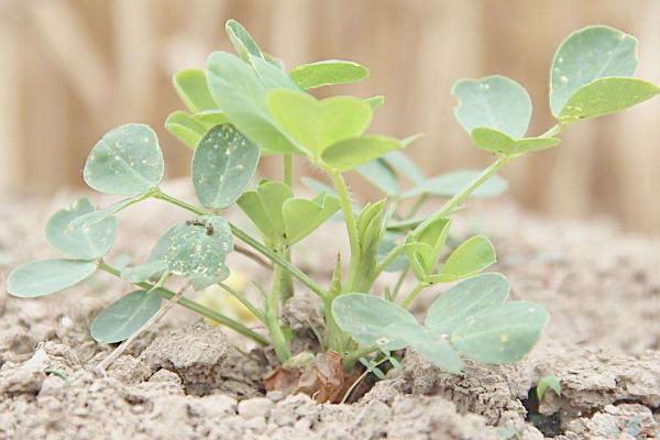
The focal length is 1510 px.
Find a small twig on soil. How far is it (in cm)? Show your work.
Location: (140, 331)
Endpoints: (97, 371), (191, 282)
Size in the image = sqrt((191 - 97)^2 + (371 - 282)^2) = 129 px
Actual size ≈ 3.1 cm
Distance from the camera = focal length * actual size / size in the image = 1510 * 3.1 / 129 = 36.3 cm
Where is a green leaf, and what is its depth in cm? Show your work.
Location: (318, 118)
Endpoints: (268, 108), (367, 124)
Size in the image = sqrt((367 - 268)^2 + (124 - 108)^2) = 100 px
Actual size ≈ 2.1 cm
Distance from the camera = focal length * actual size / size in the image = 1510 * 2.1 / 100 = 31.7 cm
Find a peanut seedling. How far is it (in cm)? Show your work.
Location: (285, 219)
Endpoints: (12, 272), (655, 91)
Size in the image = sqrt((655 - 12)^2 + (272 - 91)^2) = 668 px
Actual size ≈ 15.9 cm
Distance from the camera = focal length * actual size / size in the image = 1510 * 15.9 / 668 = 35.9 cm
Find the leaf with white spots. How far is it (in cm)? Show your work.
Location: (501, 332)
Endpoints: (453, 347), (549, 317)
Size in the image = sqrt((549 - 453)^2 + (347 - 317)^2) = 101 px
Actual size ≈ 2.2 cm
Distance from the camera = focal length * actual size / size in the image = 1510 * 2.2 / 101 = 32.9 cm
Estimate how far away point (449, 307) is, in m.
0.348
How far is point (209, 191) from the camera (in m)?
0.363
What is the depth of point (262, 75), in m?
0.333
